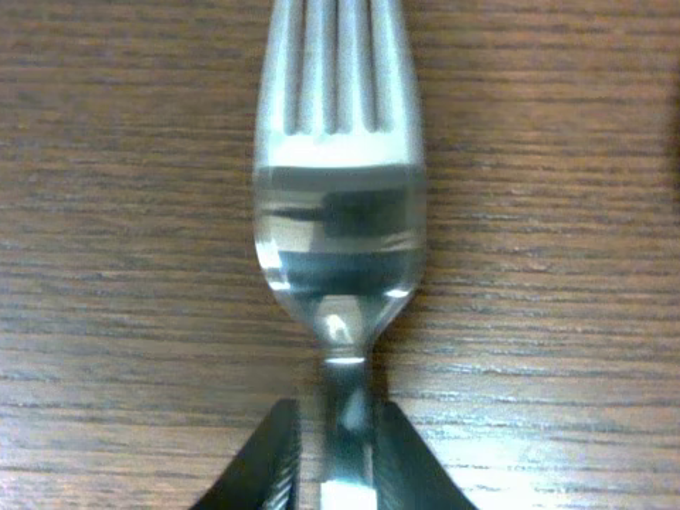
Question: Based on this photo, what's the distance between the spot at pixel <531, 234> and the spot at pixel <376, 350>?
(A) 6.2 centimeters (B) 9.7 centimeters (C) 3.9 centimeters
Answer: C

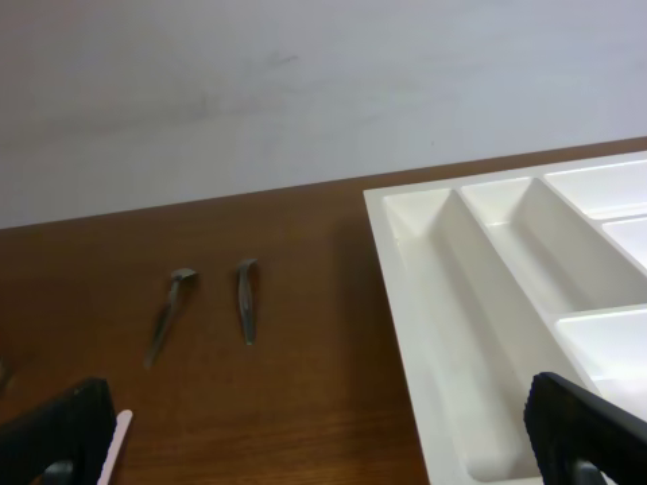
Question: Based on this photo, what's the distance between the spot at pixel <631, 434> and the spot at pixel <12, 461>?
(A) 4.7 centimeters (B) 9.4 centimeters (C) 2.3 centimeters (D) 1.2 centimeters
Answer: B

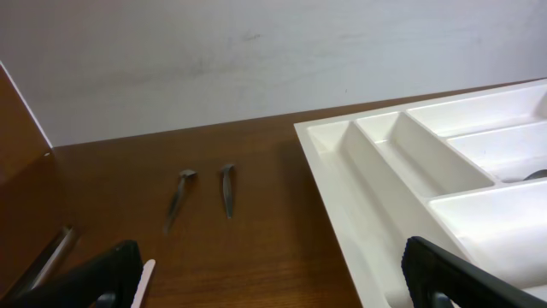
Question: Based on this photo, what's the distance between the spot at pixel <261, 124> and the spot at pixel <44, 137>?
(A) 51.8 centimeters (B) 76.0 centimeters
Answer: A

